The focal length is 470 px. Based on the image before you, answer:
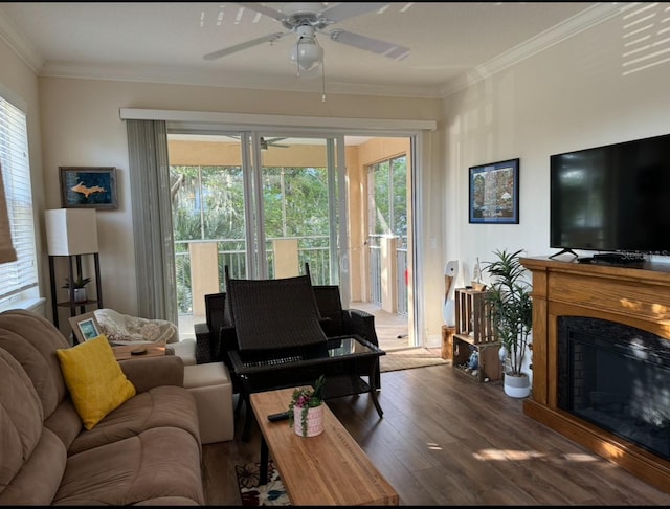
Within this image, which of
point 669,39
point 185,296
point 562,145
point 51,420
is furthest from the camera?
point 185,296

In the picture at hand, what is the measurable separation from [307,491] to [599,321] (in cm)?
201

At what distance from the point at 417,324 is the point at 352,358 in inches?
80.1

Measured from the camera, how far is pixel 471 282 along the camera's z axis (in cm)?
451

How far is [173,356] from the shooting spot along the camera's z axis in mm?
2885

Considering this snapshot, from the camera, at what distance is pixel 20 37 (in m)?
3.20

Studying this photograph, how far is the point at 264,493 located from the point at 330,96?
358 centimetres

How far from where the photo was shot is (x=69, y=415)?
2.21 metres

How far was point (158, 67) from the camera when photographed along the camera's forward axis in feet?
13.1

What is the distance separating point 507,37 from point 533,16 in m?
0.42

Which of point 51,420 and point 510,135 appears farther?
point 510,135

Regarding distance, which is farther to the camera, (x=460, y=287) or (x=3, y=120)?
(x=460, y=287)

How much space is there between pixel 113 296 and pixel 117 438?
2.15 meters

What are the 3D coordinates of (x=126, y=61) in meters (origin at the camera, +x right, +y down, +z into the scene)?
(-1.70, -1.57, 3.81)

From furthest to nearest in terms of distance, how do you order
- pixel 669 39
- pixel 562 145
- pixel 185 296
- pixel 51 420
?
pixel 185 296 > pixel 562 145 > pixel 669 39 > pixel 51 420

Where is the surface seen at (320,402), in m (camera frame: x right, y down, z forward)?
(-0.07, 0.70, 2.21)

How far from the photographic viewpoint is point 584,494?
2.32m

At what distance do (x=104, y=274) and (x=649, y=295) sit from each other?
13.0ft

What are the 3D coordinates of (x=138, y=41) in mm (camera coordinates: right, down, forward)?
(-1410, -1530, 3367)

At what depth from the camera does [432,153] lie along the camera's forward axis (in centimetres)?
500

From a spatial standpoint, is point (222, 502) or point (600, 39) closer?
point (222, 502)

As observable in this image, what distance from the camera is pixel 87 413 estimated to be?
2.28 metres

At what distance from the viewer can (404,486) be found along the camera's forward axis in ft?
8.00
